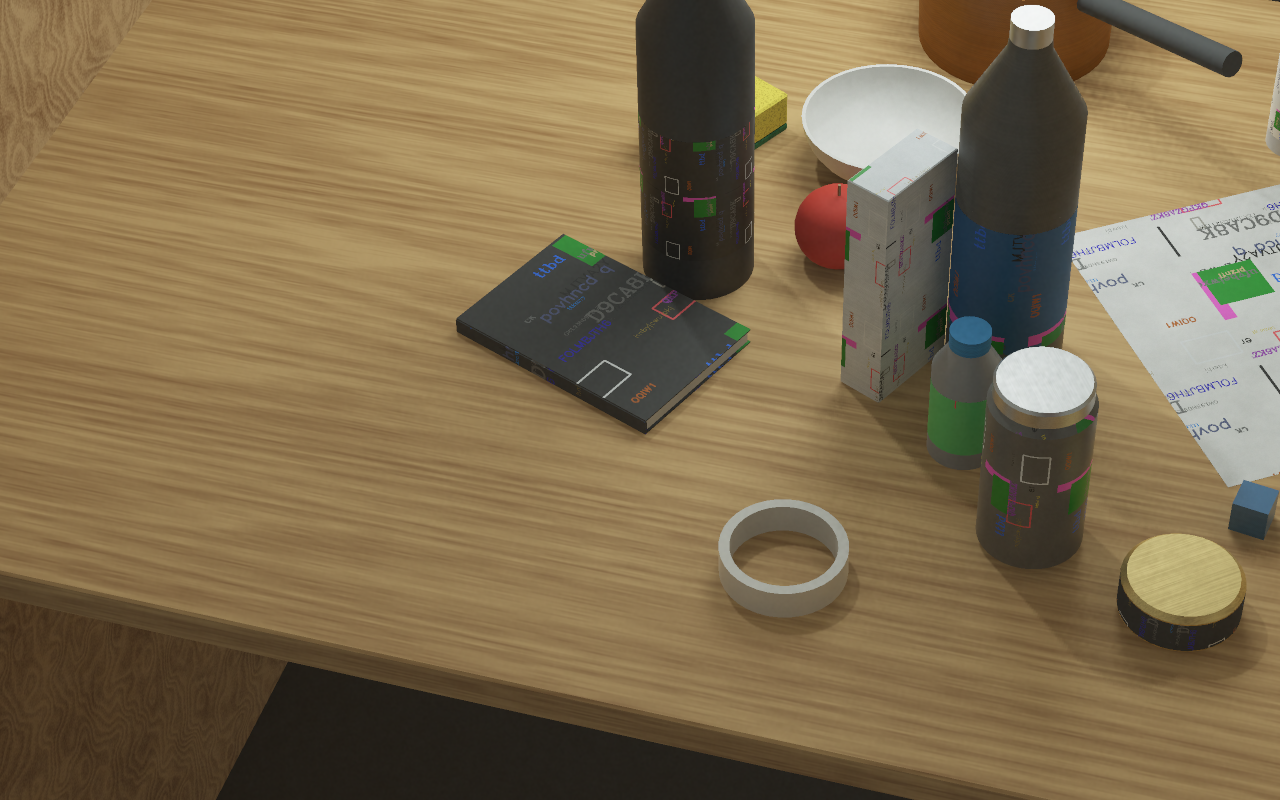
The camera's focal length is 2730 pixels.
straight-line distance the spot at column 1011, row 60 to the bottle at pixel column 961, row 394 (m): 0.24
3D distance between the jar at pixel column 1037, row 457 and the bowl at pixel column 878, row 113 (m): 0.53
farthest of the bottle at pixel column 961, row 394 and the bowl at pixel column 878, row 113: bowl
deeper of the jar at pixel column 1037, row 457 and the spot at column 1089, row 309: spot at column 1089, row 309
the spot at column 1131, row 253 ↔ the spot at column 108, row 219 distance (m): 0.82
